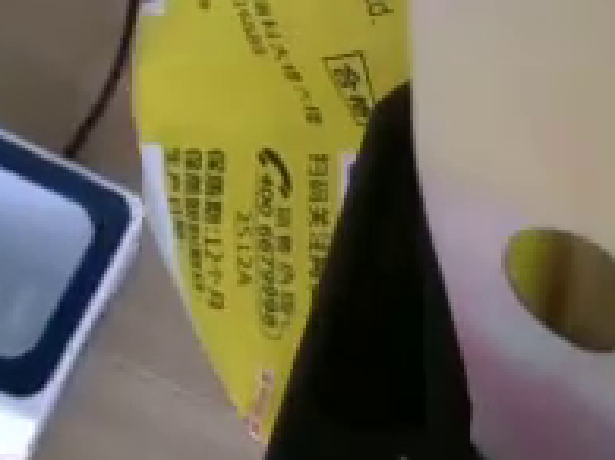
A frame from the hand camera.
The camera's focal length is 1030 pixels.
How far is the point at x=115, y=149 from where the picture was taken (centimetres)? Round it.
about 50 centimetres
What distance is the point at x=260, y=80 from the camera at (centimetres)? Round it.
about 13 centimetres
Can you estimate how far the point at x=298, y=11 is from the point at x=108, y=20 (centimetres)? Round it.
about 42 centimetres
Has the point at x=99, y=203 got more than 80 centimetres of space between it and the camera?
nope
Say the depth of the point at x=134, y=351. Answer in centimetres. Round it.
about 47 centimetres
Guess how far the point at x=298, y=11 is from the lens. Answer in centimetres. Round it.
about 12 centimetres
